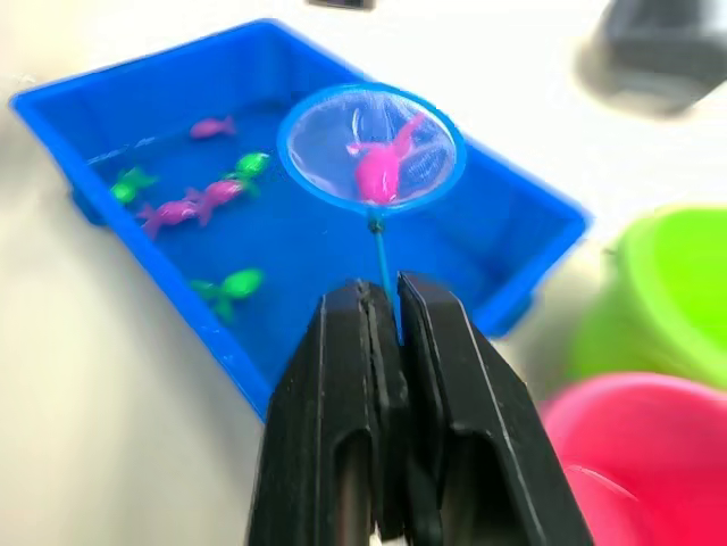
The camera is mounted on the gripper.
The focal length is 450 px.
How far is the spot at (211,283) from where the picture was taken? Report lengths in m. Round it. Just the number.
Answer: 0.27
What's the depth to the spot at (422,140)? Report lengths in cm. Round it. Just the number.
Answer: 18
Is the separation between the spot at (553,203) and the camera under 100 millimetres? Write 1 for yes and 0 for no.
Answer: 0
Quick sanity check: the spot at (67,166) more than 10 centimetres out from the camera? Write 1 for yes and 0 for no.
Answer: 1
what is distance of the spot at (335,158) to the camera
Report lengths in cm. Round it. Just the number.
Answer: 18
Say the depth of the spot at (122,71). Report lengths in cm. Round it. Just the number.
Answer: 29
